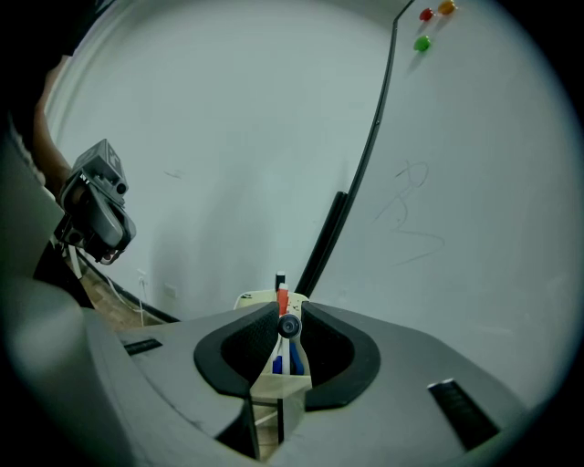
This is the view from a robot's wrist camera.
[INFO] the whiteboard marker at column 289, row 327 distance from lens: 3.8 inches.
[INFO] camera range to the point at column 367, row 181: 5.8 inches.
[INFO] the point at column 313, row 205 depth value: 23.3 inches.
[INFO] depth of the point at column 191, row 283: 24.5 inches.
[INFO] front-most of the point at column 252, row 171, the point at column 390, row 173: The point at column 390, row 173.
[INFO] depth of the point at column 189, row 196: 20.8 inches.
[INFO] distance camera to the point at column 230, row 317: 2.7 inches.
